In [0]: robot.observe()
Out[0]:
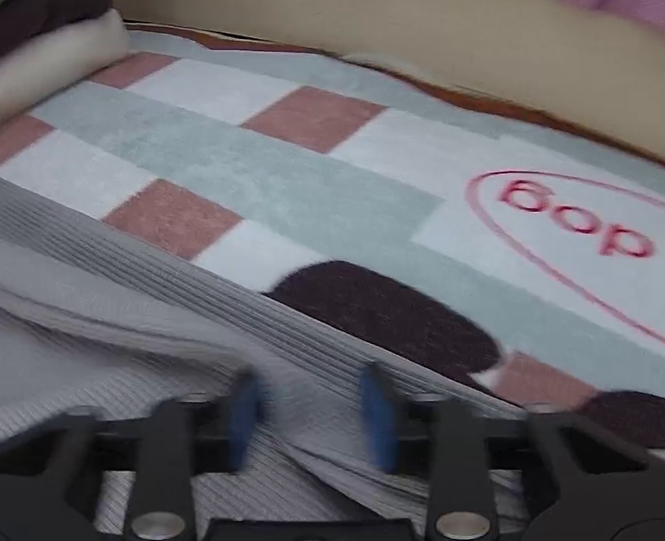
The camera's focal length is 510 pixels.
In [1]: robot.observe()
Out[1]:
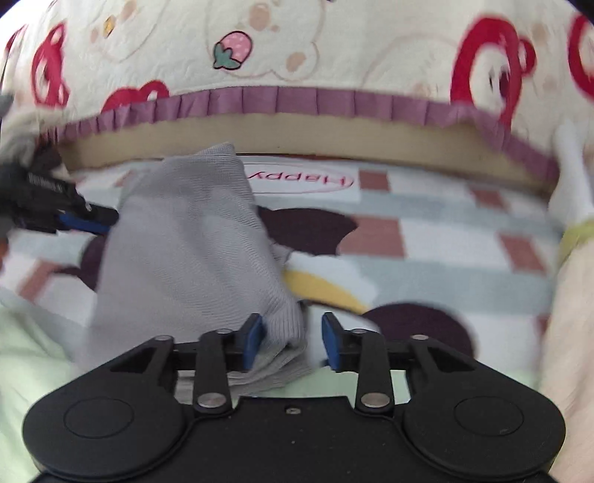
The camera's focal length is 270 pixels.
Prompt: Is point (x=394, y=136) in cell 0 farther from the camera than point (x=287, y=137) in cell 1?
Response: Nope

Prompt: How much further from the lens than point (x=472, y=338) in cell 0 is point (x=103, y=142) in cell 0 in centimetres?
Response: 12.8

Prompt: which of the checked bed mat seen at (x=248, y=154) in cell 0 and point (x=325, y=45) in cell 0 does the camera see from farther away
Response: point (x=325, y=45) in cell 0

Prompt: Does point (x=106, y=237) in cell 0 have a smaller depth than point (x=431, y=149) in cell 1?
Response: Yep

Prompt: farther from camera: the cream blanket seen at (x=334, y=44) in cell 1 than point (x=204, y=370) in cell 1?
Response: Yep

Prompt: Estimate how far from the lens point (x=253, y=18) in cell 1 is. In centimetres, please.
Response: 30.4

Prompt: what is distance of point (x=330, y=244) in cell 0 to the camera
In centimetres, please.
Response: 23.1

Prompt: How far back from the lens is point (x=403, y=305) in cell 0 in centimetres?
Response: 20.3

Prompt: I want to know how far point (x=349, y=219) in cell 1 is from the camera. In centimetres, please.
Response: 31.1

